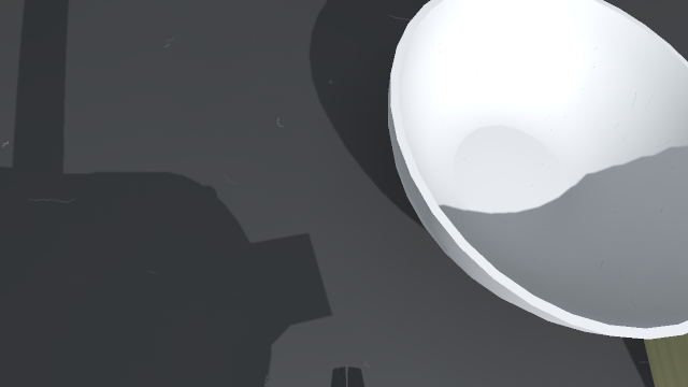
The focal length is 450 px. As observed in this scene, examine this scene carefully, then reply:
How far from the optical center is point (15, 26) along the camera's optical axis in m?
0.177

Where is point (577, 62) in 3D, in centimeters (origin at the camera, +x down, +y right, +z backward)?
(-6.0, 10.7, -20.4)

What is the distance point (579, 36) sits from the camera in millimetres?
199

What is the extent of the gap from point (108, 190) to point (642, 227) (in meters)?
0.210

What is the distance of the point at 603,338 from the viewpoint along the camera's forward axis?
179mm

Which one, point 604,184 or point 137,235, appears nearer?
point 137,235

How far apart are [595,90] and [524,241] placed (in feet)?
0.267

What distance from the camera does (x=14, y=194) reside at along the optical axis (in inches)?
5.98

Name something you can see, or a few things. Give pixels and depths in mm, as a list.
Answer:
- bowl (550, 157): 207 mm

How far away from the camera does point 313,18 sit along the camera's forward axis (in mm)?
214

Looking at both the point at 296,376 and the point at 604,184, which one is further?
the point at 604,184

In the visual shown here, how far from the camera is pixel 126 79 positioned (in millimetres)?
179

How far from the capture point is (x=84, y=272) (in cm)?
14.7

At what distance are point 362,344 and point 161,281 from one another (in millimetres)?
72

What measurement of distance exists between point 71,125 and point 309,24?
11.1 centimetres

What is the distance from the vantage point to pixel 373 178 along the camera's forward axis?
18.6 centimetres

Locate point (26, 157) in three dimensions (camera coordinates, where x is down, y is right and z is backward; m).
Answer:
(-0.013, -0.112, -0.158)

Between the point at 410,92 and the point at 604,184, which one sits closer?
the point at 410,92
